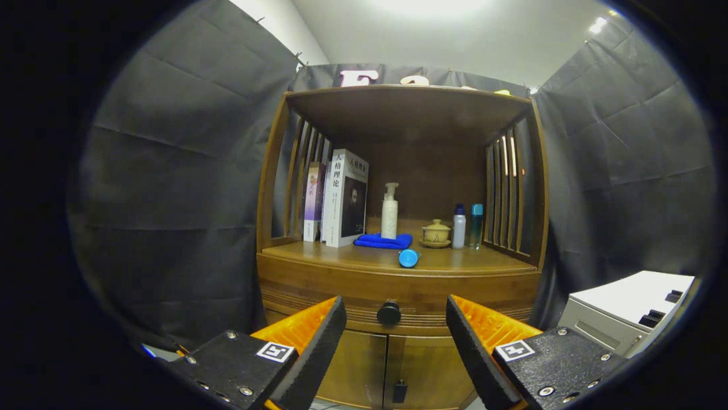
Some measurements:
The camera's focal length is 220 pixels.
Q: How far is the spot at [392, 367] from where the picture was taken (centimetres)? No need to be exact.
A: 34
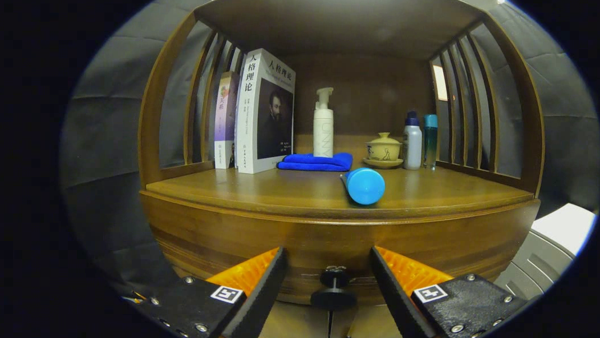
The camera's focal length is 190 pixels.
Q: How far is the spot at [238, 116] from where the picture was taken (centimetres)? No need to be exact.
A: 31
